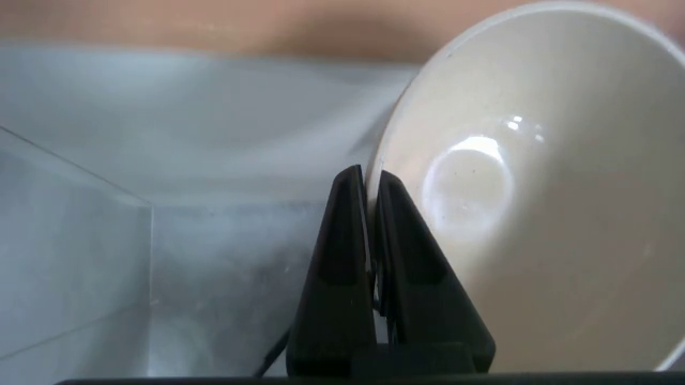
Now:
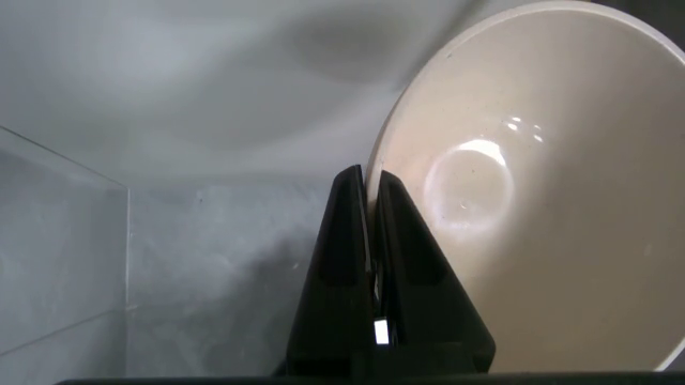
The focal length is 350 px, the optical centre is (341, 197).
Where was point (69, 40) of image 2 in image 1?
[151, 140]
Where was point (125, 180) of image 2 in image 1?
[155, 201]
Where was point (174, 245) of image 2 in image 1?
[189, 252]
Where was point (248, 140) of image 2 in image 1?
[252, 178]
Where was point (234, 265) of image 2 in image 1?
[238, 269]
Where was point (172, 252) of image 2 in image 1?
[187, 258]
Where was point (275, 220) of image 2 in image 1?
[273, 232]
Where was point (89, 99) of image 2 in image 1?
[150, 161]
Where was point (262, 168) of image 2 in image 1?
[262, 194]
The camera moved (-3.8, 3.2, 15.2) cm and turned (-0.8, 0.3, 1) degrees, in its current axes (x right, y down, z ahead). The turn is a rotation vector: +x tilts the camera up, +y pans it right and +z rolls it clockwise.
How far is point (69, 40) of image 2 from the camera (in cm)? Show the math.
In image 1: (151, 140)
Lens distortion: small
Corrected for the turn = (151, 140) rotated by (0.8, -0.3, -1) degrees = (147, 138)
Shift in y = 138 - 40 = 98 px
Pixels from centre = 138 - 197 = -59 px
Depth = (focal length * move down - pixels from centre * move ahead) / shift = (350 * 3.2 - (-59) * 15.2) / 98 = (1120 - (-896.8)) / 98 = 2016.8 / 98 = 20.6 cm
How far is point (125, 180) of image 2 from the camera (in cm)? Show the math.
In image 1: (155, 201)
Lens distortion: small
Corrected for the turn = (155, 201) rotated by (0.8, -0.3, -1) degrees = (153, 199)
Shift in x = 153 - 125 = 28 px
Pixels from centre = 153 - 341 = -188 px
Depth = (focal length * move right - pixels from centre * move ahead) / shift = (350 * (-3.8) - (-188) * 15.2) / 28 = (-1330 - (-2857.6)) / 28 = 1527.6 / 28 = 54.6 cm
